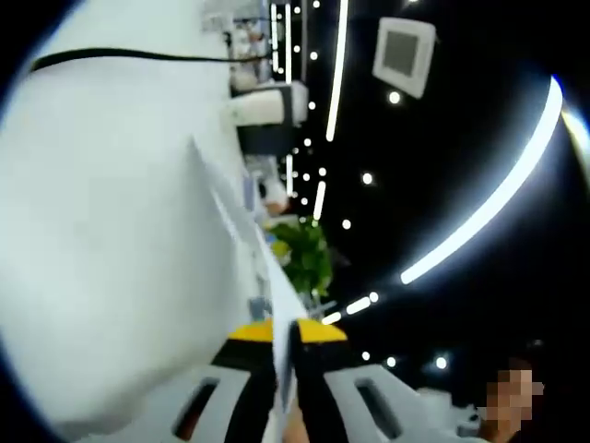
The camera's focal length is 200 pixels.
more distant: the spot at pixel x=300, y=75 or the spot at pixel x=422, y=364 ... spot at pixel x=300, y=75
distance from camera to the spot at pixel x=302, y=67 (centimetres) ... 440
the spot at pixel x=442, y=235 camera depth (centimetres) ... 200
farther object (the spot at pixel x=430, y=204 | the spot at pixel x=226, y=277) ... spot at pixel x=430, y=204
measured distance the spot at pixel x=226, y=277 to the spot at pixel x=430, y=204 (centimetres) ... 275
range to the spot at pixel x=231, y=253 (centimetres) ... 30
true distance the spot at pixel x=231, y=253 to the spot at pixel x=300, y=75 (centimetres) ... 643
